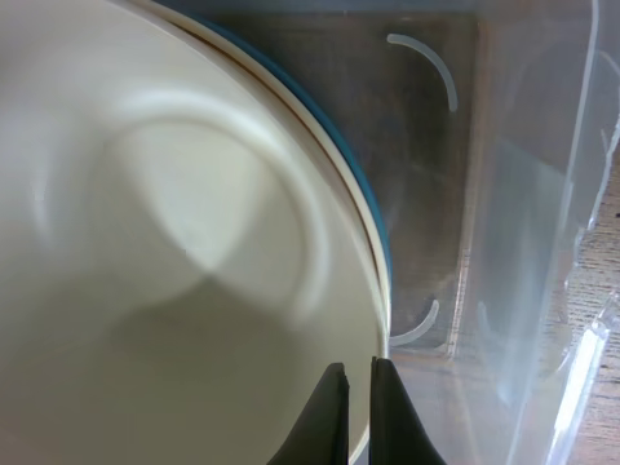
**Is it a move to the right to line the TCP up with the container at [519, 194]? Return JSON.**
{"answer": true}

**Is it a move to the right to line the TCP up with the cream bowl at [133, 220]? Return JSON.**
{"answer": false}

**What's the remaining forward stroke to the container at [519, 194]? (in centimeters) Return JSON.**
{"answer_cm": 10}

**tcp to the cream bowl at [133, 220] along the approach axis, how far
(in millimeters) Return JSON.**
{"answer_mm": 92}

